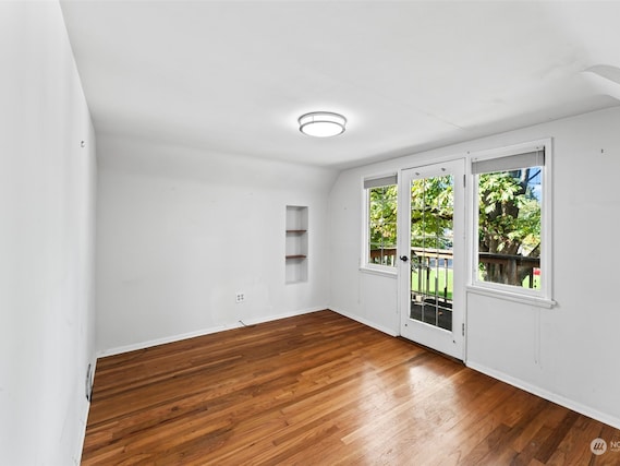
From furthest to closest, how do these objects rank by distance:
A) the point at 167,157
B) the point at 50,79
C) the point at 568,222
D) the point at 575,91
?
the point at 167,157, the point at 568,222, the point at 575,91, the point at 50,79

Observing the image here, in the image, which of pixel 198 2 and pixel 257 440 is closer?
pixel 198 2

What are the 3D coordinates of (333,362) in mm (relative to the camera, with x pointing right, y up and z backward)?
(257, -1348, -3112)

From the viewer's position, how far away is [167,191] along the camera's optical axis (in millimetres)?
3717

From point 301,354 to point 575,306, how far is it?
2.54m

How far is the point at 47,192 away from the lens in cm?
114

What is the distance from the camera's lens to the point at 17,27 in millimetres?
804

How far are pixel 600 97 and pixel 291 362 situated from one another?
3.34 meters

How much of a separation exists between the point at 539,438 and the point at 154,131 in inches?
154

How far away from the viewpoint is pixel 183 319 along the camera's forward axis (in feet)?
12.5

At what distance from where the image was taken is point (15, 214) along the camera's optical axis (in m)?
0.80

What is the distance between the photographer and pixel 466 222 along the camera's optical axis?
3036 millimetres

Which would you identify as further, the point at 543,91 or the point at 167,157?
the point at 167,157

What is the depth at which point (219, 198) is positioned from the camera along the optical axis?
4.08 meters

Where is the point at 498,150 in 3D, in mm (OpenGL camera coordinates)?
(1782, 780, -2754)

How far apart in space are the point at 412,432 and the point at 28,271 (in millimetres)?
2293

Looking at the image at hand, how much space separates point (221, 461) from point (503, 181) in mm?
3186

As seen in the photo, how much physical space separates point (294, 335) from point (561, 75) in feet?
11.6

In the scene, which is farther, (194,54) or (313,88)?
(313,88)

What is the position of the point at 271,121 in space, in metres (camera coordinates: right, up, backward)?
(-0.31, 0.93, -2.54)

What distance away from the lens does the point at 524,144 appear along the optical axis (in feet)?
8.41

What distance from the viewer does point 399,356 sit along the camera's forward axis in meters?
3.23

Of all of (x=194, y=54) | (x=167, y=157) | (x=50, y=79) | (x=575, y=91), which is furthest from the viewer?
(x=167, y=157)
